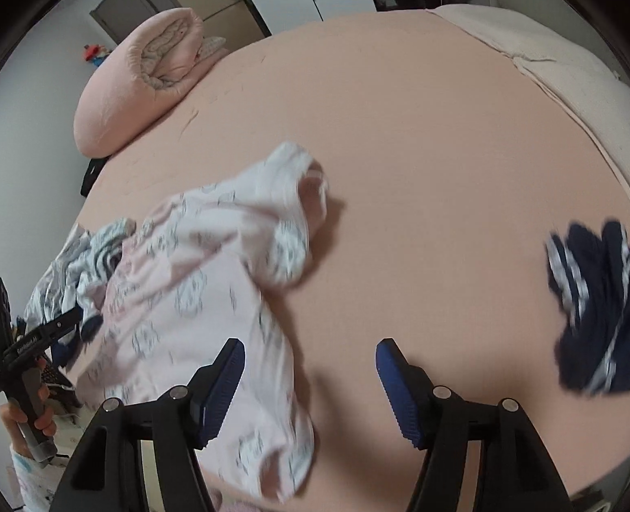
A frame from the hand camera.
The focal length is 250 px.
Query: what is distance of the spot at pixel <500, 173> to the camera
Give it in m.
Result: about 0.175 metres
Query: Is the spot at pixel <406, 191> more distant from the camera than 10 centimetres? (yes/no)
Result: yes
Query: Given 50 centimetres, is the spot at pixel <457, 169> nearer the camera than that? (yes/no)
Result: yes
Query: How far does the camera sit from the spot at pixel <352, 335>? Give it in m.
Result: about 0.169 metres
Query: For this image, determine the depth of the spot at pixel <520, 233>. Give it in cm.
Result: about 14.8 centimetres
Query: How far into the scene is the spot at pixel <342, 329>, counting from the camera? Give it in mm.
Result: about 174 millimetres
